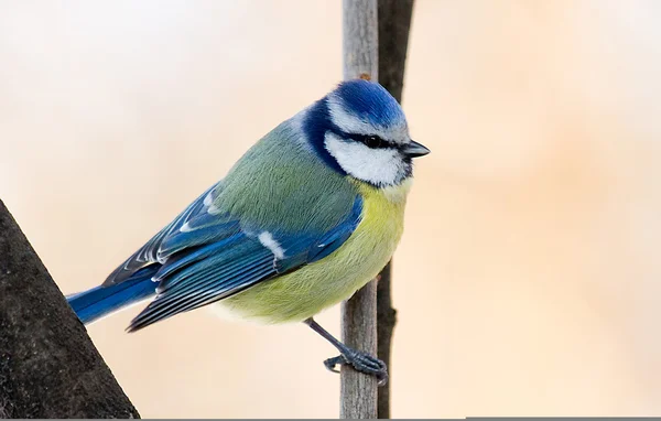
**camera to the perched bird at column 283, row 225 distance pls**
334 mm

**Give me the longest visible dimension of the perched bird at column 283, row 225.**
103 mm

